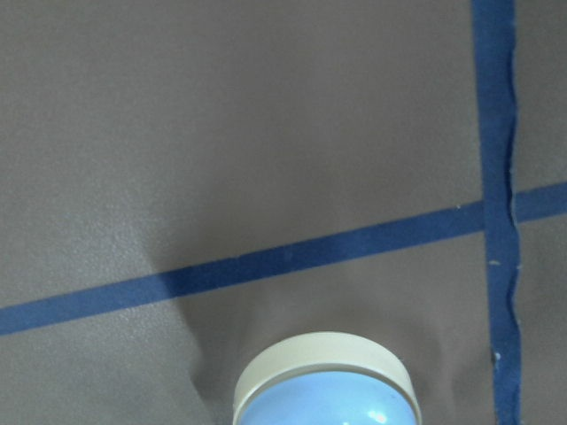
Between the point at (x=217, y=332) and the point at (x=370, y=127), what's closest to the camera? Use a full sentence. Answer: Comparing the point at (x=217, y=332) and the point at (x=370, y=127), the smaller distance from the camera belongs to the point at (x=370, y=127).
The point at (x=461, y=69) is how far from the camera? Measure in millimetres. Use a full sentence. Answer: Relative to the camera, the point at (x=461, y=69) sits at a depth of 104 mm.
distance camera the point at (x=454, y=316)
Measure in millimetres. Use a full sentence. Answer: Relative to the camera, the point at (x=454, y=316) sits at a depth of 136 mm.
How far is the point at (x=28, y=358) beyond the point at (x=60, y=197) as seen from the camera? Measure in millimetres. Use a full sentence. Answer: The camera's distance to the point at (x=28, y=358) is greater than its distance to the point at (x=60, y=197) by 25 mm.
Let me check the distance from the point at (x=60, y=197) to the point at (x=217, y=332). Measure in millimetres. Use a full sentence. Answer: The actual distance between the point at (x=60, y=197) and the point at (x=217, y=332) is close to 64 mm.
camera to the point at (x=24, y=377) distance pls
Measure in millimetres. Use a full sentence. Answer: The point at (x=24, y=377) sits 146 mm from the camera.
How distant is the point at (x=461, y=69) from the point at (x=454, y=316)? Measure in millimetres. Use a full sentence. Answer: Measured point to point, the point at (x=454, y=316) and the point at (x=461, y=69) are 78 mm apart.
